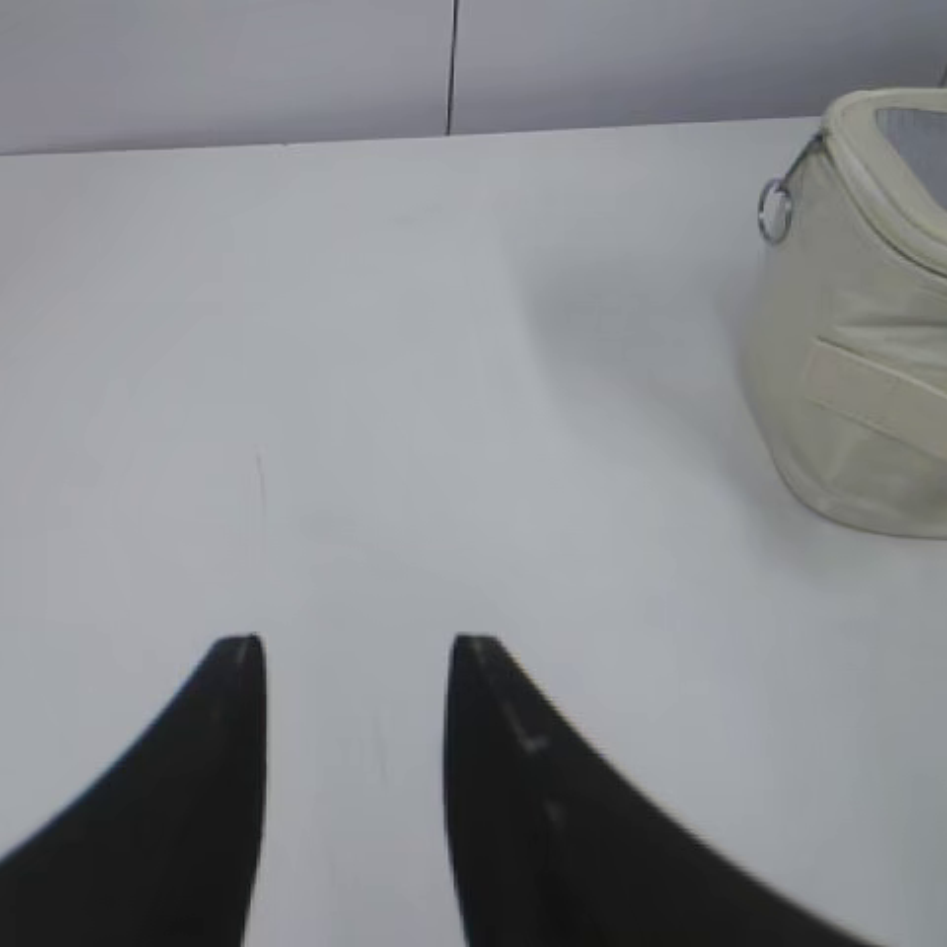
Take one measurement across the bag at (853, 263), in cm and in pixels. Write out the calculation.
Real size ≈ 19.8 cm
Edge pixels: (853, 93), (853, 525)
Size in the image = 525 - 93 = 432 px
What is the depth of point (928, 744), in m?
0.379
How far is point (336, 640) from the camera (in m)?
0.418
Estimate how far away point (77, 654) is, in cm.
41.8
